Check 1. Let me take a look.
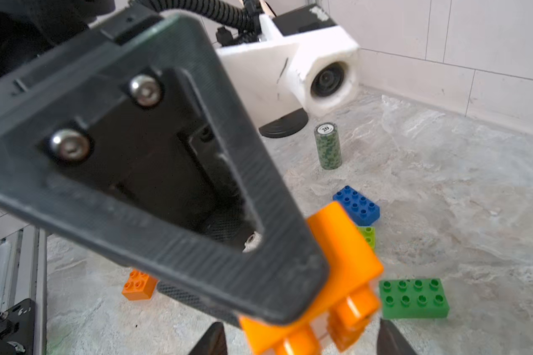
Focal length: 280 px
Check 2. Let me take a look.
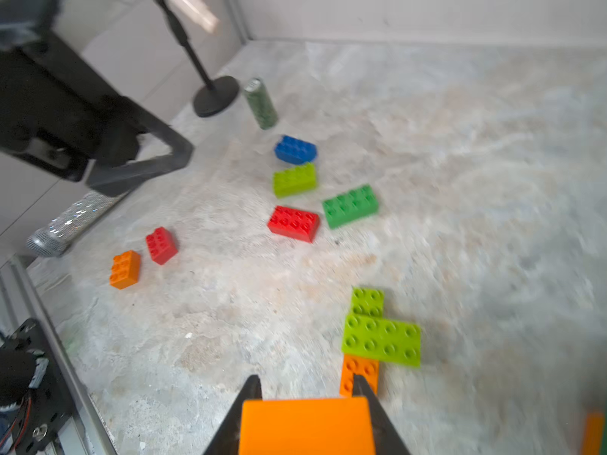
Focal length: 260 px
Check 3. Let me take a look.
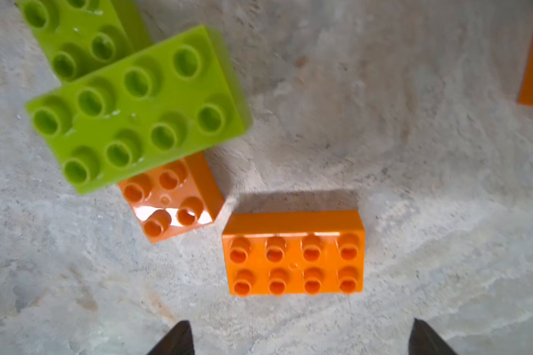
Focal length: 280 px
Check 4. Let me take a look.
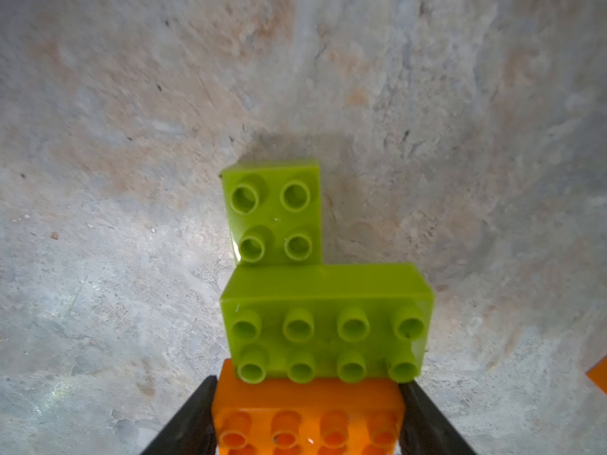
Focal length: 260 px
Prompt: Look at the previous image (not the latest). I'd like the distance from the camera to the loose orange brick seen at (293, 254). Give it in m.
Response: 0.129 m

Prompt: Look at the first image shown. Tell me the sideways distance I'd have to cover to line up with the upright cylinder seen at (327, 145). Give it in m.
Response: right: 0.045 m

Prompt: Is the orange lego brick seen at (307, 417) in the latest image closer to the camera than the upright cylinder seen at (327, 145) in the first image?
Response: yep

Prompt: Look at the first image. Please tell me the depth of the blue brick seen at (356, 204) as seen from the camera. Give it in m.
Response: 0.402 m

